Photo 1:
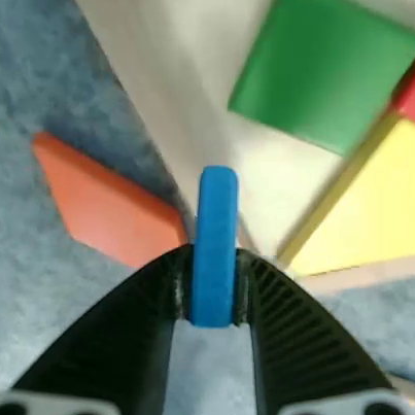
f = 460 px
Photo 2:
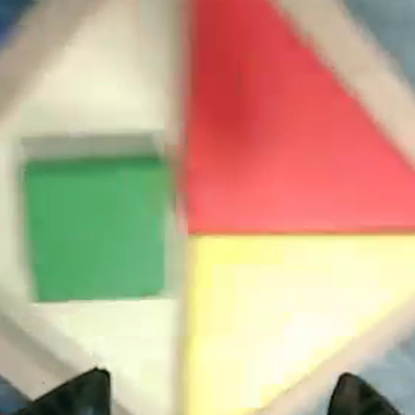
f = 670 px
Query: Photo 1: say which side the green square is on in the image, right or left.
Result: Right.
